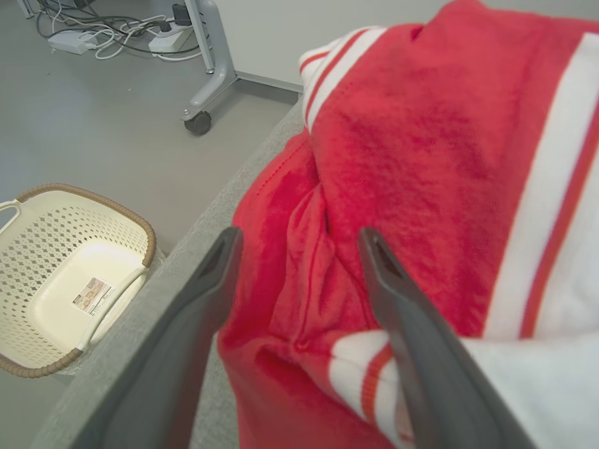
In terms of distance to the camera, which is greater: the surface at (592, 67) or the surface at (166, 186)?
=> surface at (166, 186)
which one is more distant the surface at (62, 60) or the surface at (246, 143)
=> surface at (62, 60)
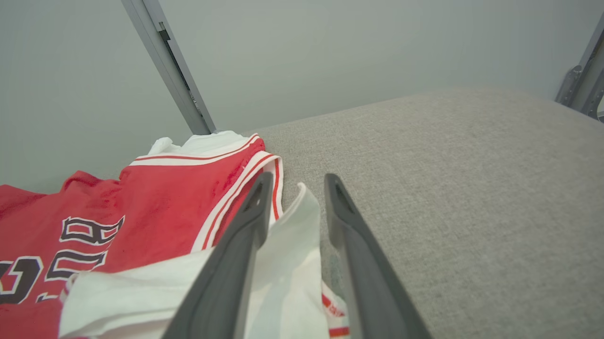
In terms of distance to the camera, which is greater: the surface at (444, 110) or the surface at (80, 105)?
=> surface at (80, 105)
which one is more distant the surface at (320, 121) or the surface at (541, 133)
=> surface at (320, 121)
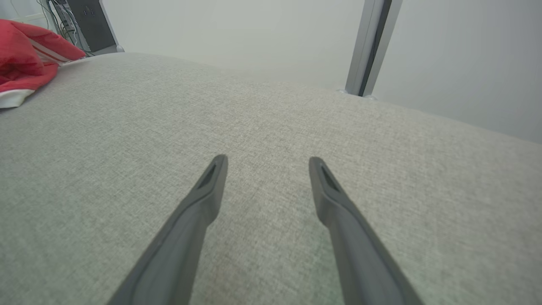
In terms of distance to the camera, which is greater: the surface at (168, 71) or the surface at (455, 180)?
=> surface at (168, 71)
which one is more distant the surface at (492, 48) or the surface at (394, 106)
=> surface at (492, 48)
